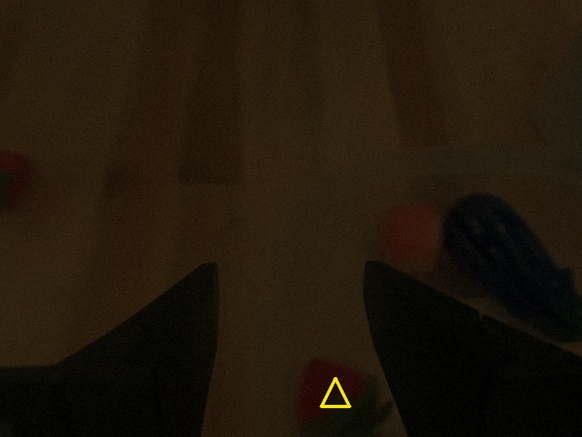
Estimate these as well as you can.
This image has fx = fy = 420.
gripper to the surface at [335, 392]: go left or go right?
Right
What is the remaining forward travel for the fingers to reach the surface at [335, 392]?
Roughly 2.4 centimeters
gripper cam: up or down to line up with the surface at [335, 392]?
Down
